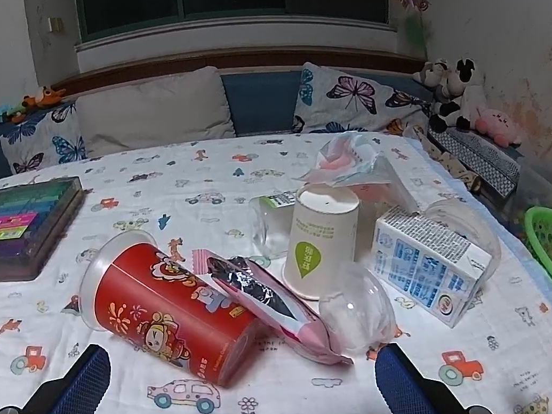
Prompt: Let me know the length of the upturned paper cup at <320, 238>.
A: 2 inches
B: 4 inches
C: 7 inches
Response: B

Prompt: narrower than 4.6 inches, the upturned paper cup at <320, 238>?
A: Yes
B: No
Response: A

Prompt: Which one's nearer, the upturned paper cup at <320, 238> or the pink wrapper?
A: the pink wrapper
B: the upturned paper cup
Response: A

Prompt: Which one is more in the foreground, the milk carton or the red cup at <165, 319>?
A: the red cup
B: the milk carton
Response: A

